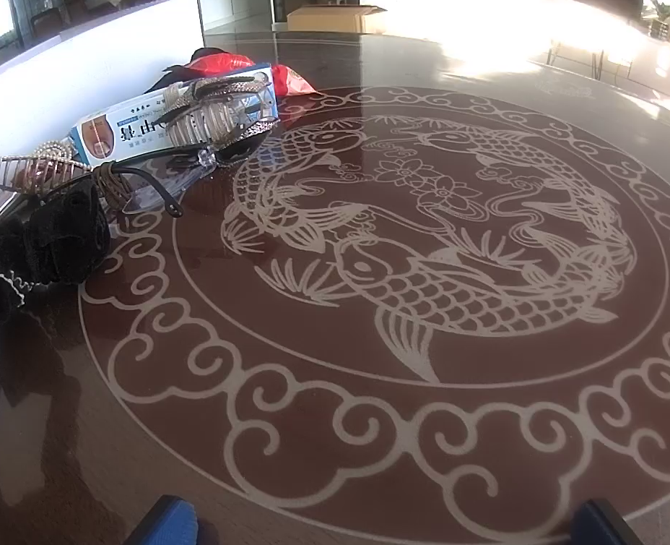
camera depth of the pale fish drawing seen at x=481, y=300: 157 millimeters
measured depth of point x=304, y=6: 3021 millimeters
more remote of point x=414, y=498 and point x=25, y=278: Point x=25, y=278
the pale fish drawing seen at x=481, y=300 / point x=203, y=504 distance: 117 millimeters
deeper of point x=497, y=334 and point x=203, y=504: Point x=497, y=334
closer one (point x=104, y=179, point x=94, y=44): Point x=104, y=179
